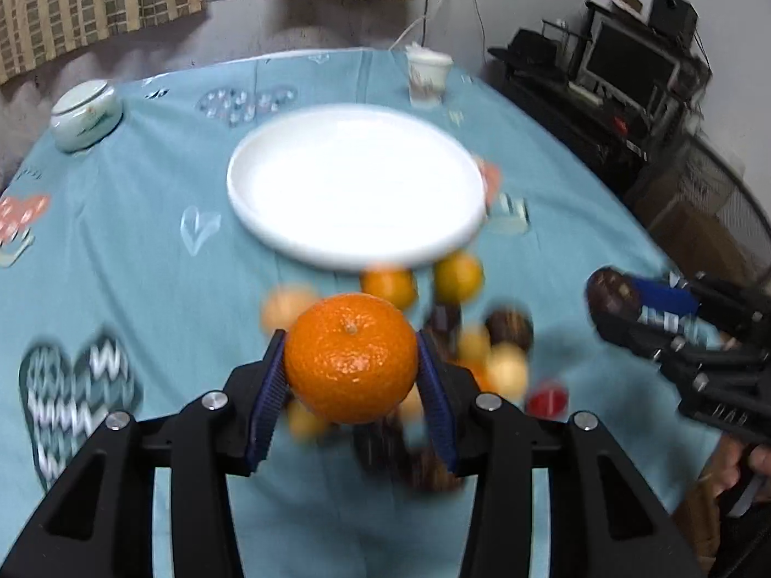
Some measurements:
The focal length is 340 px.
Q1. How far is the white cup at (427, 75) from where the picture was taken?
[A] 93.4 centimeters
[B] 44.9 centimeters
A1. B

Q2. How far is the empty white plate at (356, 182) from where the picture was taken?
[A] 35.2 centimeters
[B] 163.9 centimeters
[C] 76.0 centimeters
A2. A

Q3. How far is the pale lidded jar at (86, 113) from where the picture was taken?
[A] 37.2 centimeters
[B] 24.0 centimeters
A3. A

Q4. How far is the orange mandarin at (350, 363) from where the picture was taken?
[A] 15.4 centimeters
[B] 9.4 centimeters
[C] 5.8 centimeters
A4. B

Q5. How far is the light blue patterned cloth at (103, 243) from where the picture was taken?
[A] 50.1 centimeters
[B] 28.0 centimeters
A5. B

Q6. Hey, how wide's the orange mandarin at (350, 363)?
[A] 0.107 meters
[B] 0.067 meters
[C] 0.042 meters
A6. C

